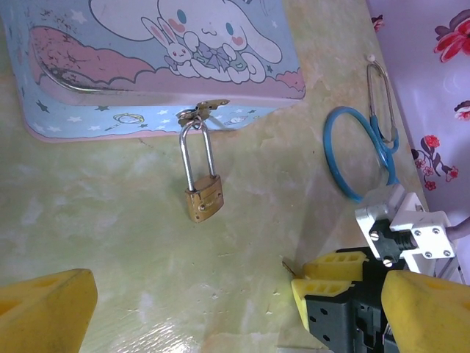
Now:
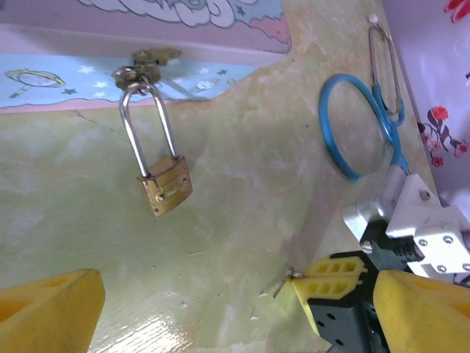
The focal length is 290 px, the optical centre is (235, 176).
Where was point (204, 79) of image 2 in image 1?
[237, 116]
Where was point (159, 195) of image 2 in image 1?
[201, 206]
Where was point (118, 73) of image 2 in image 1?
[182, 114]
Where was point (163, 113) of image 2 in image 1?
[207, 143]
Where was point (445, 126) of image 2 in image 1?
[437, 153]
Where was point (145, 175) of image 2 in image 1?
[191, 189]
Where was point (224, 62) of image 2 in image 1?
[256, 106]
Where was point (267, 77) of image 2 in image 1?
[281, 110]
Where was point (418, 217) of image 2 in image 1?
moved
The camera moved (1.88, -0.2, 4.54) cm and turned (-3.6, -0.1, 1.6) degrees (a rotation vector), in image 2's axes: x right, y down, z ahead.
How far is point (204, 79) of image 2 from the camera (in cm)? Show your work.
Match in image 1: (237, 116)
Lens distortion: small
Corrected for the turn = (237, 116) rotated by (3.6, 0.1, -1.6) degrees = (236, 97)
Shift in x = 236 - 204 = 32 px
Pixels from centre = 236 - 235 = 1 px
Depth = (focal length * move right - pixels from centre * move ahead) / shift = (290 * 1.88 - 1 * 4.54) / 32 = (545.2 - 4.54) / 32 = 540.66 / 32 = 16.9 cm
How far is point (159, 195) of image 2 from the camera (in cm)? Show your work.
Match in image 1: (201, 206)
Lens distortion: small
Corrected for the turn = (201, 206) rotated by (3.6, 0.1, -1.6) degrees = (202, 189)
Shift in x = 202 - 159 = 43 px
Pixels from centre = 202 - 235 = -33 px
Depth = (focal length * move right - pixels from centre * move ahead) / shift = (290 * 1.88 - (-33) * 4.54) / 43 = (545.2 - (-149.82)) / 43 = 695.02 / 43 = 16.2 cm
